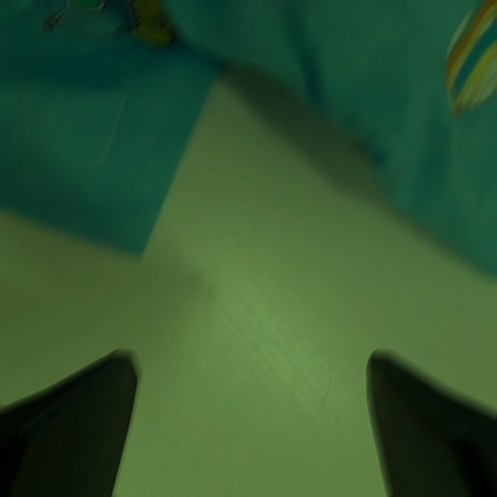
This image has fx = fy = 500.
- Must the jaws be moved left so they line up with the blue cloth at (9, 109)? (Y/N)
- Y
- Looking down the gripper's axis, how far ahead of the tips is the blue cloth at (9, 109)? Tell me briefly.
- 8.4 centimeters ahead.
